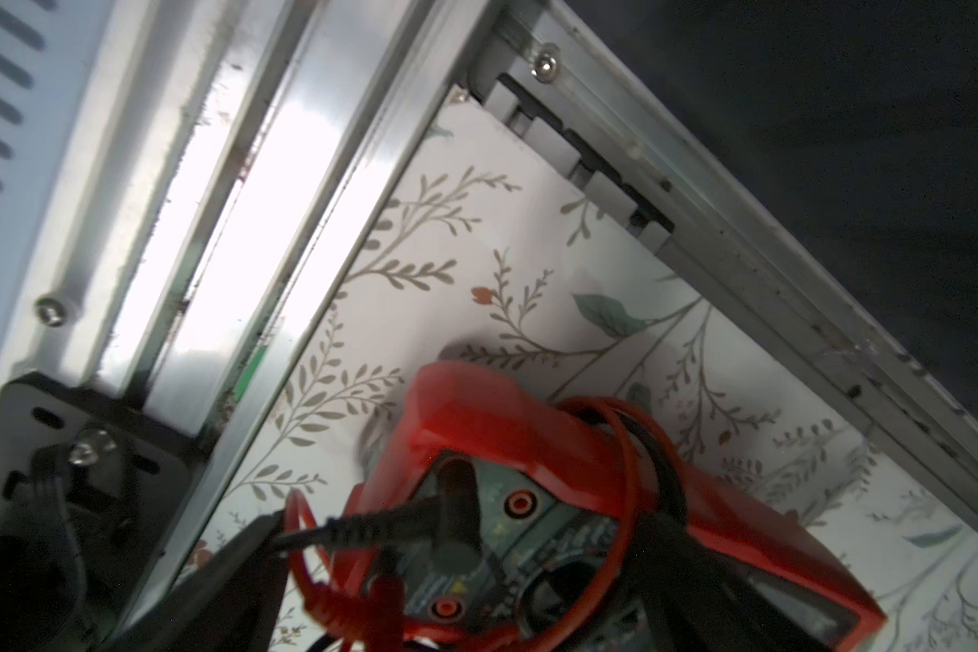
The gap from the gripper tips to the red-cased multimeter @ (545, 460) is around 1.2in.
